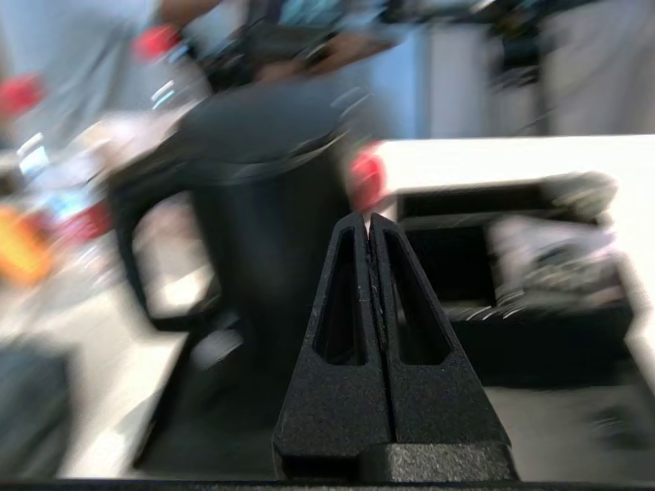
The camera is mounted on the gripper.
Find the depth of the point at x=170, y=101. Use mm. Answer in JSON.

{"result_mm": 469}

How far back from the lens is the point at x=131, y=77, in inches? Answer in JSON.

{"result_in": 33.6}

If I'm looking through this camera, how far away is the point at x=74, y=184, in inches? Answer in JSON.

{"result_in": 15.8}

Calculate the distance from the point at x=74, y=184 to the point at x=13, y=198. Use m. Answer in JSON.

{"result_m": 0.351}

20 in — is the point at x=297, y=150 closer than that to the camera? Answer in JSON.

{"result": true}

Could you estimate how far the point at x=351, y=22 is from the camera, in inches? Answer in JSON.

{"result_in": 54.0}

